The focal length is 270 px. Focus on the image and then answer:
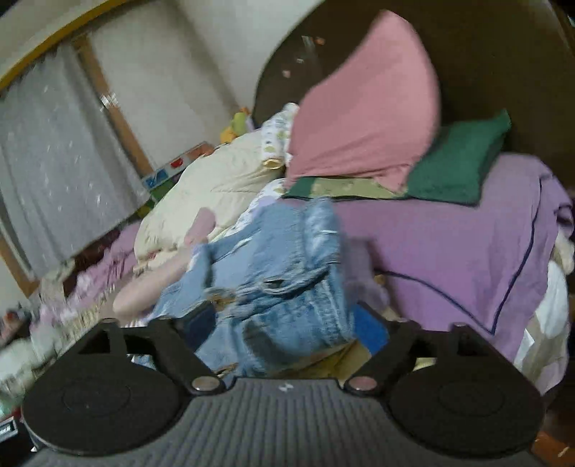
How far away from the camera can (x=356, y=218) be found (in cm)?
35.4

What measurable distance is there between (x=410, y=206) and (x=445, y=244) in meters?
0.086

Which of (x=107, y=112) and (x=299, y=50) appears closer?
(x=299, y=50)

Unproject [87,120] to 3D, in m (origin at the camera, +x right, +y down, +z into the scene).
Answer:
(-1.312, -0.813, 1.286)

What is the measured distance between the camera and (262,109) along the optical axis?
123.2 cm

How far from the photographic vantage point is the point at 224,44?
1.254 meters

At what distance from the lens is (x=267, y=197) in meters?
0.804

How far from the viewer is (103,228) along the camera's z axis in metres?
1.520

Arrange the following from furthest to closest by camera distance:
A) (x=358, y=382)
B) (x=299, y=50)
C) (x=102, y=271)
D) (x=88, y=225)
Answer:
(x=88, y=225)
(x=102, y=271)
(x=299, y=50)
(x=358, y=382)

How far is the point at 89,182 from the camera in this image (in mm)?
1405

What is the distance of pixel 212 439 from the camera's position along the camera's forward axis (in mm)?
37

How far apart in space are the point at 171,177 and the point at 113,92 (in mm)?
823

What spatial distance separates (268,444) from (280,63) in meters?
1.134

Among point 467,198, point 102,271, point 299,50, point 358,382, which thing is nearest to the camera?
point 358,382

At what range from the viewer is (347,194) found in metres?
0.415

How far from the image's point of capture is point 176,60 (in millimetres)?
1513

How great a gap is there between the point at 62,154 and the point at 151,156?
2.246 feet

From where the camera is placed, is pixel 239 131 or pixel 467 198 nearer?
pixel 467 198

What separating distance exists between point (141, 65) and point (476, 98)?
2.046 m

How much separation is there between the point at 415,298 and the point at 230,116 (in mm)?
1888

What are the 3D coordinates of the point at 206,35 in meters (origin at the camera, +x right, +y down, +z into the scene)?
(-0.518, -1.384, 1.331)

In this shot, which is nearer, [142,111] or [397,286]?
[397,286]

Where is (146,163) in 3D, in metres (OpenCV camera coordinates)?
(-0.951, -0.539, 1.611)
